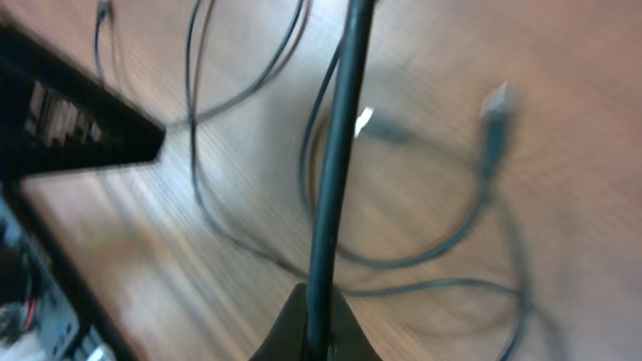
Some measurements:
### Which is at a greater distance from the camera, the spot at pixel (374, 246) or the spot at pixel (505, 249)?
The spot at pixel (374, 246) is the more distant one.

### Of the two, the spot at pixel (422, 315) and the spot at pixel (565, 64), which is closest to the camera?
The spot at pixel (565, 64), it seems.

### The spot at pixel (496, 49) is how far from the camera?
About 7.5 inches from the camera.

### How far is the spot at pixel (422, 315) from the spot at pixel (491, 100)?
roughly 5.5 inches

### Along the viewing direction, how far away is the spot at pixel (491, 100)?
Its depth is about 7.6 inches.

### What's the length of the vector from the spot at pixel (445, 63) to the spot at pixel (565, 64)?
That's roughly 2.5 inches.

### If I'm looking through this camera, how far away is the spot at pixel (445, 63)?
Around 7.9 inches.

